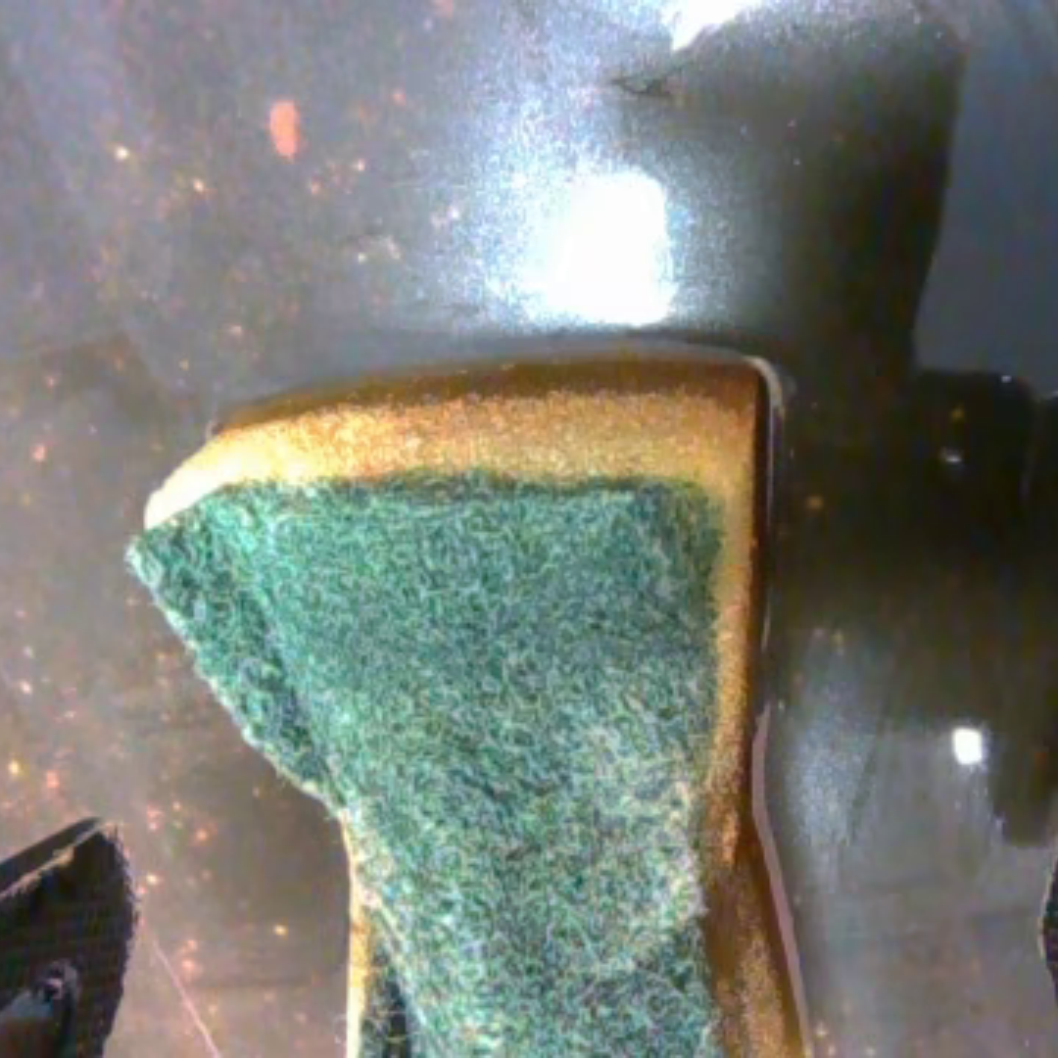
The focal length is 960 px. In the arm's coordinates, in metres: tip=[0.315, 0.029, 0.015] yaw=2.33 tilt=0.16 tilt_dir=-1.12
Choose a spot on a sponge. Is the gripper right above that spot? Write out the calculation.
Sponge: at (439, 556)
Spot straight below the gripper: (594, 828)
Offset right in the image ≈ -0.014 m
Offset up in the image ≈ 0.031 m
Image right, in the arm's axes = (cos(yaw), sin(yaw)) = (cos(2.33), sin(2.33)) = (-0.688, 0.725)
Image up, in the arm's axes = (-sin(yaw), cos(yaw)) = (-0.725, -0.688)
Move = offset right · image right + offset up · image up = -0.014 · (-0.688, 0.725) + 0.031 · (-0.725, -0.688) = (-0.013, -0.031) m
Goal = tip + move = (0.315, 0.029) + (-0.013, -0.031) = (0.302, -0.002) m
Distance to move = √((-0.013)² + (-0.031)²) = 0.034 m
Lined up (within 0.02 m)? 0.034 ≥ 0.02, so no
